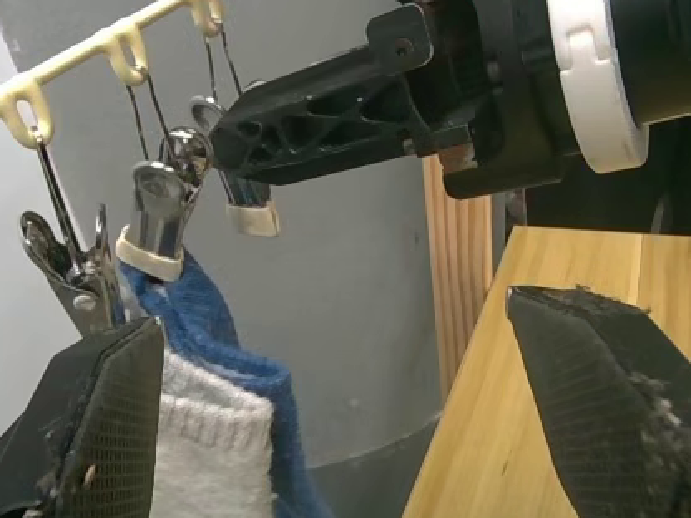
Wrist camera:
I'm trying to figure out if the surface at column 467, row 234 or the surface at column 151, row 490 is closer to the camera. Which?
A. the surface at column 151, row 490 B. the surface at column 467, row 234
A. the surface at column 151, row 490
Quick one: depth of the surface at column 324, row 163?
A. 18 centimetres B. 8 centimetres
A. 18 centimetres
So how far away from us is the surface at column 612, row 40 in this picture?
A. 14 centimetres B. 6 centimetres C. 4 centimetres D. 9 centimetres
A. 14 centimetres
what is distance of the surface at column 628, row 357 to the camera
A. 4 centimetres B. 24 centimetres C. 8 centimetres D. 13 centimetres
C. 8 centimetres
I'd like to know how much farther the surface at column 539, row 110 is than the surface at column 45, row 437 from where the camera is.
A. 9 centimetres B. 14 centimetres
A. 9 centimetres
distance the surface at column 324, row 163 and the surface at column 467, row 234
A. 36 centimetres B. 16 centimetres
A. 36 centimetres
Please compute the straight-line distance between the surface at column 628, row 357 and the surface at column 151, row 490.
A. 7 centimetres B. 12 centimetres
A. 7 centimetres
